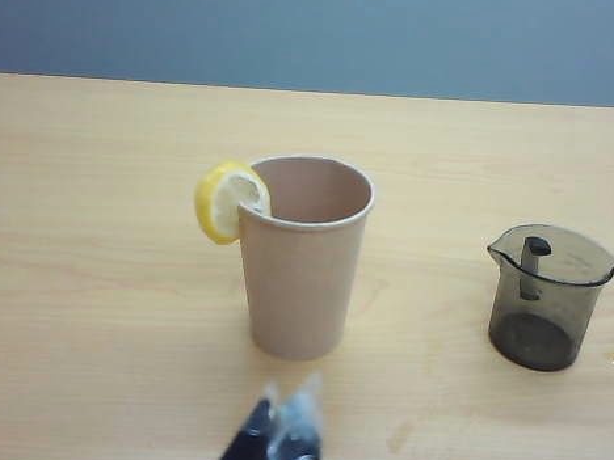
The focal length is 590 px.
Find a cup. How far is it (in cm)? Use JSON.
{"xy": [301, 249], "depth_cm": 27.8}
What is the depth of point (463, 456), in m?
0.277
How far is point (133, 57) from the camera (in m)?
0.699
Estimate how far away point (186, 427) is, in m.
0.281
